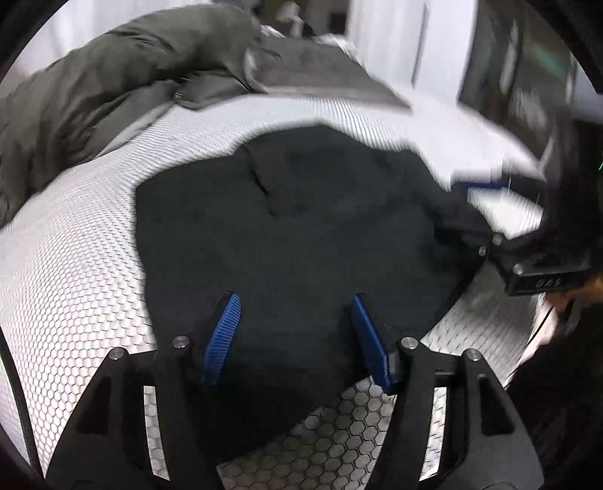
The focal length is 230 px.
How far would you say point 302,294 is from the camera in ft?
0.451

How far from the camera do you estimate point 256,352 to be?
111mm

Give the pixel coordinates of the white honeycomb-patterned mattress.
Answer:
(75,270)

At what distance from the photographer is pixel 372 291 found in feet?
0.462

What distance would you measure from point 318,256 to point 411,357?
10.1 centimetres

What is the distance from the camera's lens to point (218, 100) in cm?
50.1

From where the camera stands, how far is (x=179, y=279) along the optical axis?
14.2cm

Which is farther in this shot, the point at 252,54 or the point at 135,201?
the point at 252,54

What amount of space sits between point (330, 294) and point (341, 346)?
0.111 feet

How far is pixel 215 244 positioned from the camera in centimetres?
16.3

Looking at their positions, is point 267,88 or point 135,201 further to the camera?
point 267,88

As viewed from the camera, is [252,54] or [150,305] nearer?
[150,305]

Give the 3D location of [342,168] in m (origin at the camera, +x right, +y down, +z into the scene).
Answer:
(0.049, -0.074, 0.228)

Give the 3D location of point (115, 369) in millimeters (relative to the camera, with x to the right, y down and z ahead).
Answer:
(-60, 43, 51)

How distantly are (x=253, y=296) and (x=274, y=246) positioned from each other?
4.1 cm

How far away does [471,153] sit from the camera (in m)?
0.358

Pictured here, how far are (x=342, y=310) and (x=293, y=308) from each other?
0.094 feet

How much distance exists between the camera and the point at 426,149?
32.8 centimetres
